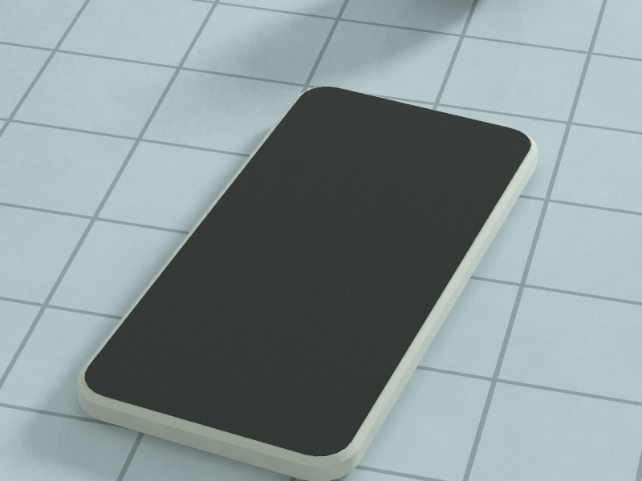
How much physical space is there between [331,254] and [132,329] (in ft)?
0.20

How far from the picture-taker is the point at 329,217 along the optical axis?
614 mm

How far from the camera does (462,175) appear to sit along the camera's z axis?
631mm

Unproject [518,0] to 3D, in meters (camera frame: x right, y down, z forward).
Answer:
(0.065, -0.079, 0.725)

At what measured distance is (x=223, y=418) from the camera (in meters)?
0.55

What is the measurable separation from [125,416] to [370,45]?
0.20m

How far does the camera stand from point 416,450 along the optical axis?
550mm

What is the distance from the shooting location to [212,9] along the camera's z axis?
0.72 meters

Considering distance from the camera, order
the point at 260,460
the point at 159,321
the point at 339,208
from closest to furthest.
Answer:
the point at 260,460 < the point at 159,321 < the point at 339,208

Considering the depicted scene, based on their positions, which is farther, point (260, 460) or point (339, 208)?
point (339, 208)

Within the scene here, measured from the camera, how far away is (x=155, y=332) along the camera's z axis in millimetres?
574

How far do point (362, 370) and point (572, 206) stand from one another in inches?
4.08

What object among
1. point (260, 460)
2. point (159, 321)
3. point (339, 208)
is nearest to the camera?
point (260, 460)

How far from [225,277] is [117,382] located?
0.05 meters

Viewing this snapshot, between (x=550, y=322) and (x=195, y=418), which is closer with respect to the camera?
(x=195, y=418)

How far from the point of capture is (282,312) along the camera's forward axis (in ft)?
1.91

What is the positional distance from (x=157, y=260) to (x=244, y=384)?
68 mm

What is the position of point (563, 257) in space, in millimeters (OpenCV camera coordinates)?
(67, 5, 614)

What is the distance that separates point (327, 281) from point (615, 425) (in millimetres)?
88

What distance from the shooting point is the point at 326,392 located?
1.821ft

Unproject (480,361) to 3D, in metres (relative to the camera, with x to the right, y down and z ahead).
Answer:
(0.042, 0.032, 0.578)

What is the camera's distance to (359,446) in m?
0.54
